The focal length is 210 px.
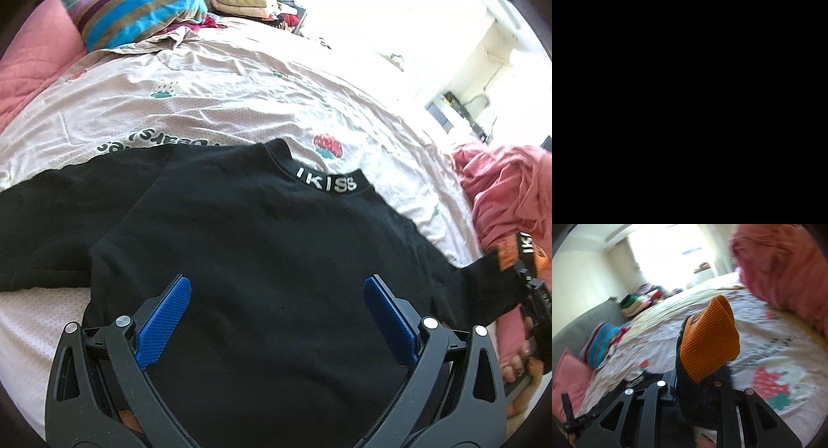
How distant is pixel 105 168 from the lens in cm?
16.0

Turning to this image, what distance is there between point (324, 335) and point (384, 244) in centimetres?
14.6

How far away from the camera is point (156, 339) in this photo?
0.225 ft

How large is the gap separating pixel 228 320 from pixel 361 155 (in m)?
0.351

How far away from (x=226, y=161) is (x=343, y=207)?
0.151m

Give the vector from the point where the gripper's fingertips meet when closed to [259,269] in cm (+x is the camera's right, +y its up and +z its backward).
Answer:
(-1.4, -0.8, -4.8)

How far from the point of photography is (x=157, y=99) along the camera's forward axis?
241mm

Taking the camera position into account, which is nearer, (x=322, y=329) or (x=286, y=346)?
(x=286, y=346)

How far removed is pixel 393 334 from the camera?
72 millimetres

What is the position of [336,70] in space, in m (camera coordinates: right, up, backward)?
(0.272, 0.671, -0.750)

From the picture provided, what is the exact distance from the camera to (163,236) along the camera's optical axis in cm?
15.6

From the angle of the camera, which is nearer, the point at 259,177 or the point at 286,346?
the point at 286,346

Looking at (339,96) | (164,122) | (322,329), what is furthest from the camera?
(339,96)

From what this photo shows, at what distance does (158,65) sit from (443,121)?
3172 mm

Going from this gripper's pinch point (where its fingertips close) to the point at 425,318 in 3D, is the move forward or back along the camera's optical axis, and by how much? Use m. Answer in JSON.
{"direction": "back", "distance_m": 0.065}

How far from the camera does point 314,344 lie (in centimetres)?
15.7

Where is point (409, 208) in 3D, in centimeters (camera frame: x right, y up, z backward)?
(25.4, 2.2, -34.4)

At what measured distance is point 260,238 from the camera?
7.62 inches

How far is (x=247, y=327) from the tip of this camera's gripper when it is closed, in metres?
0.055

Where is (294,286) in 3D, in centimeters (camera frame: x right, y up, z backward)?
(1.7, -6.0, -18.3)

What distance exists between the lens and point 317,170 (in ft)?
0.964

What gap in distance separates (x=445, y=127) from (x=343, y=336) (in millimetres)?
3154

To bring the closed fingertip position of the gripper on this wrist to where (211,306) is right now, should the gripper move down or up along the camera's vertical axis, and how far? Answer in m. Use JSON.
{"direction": "down", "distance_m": 0.030}

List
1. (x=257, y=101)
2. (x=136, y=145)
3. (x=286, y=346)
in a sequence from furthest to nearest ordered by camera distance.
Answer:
1. (x=257, y=101)
2. (x=136, y=145)
3. (x=286, y=346)

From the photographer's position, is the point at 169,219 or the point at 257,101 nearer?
the point at 169,219

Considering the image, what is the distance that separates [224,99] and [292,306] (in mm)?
320

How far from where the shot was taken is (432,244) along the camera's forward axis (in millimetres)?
309
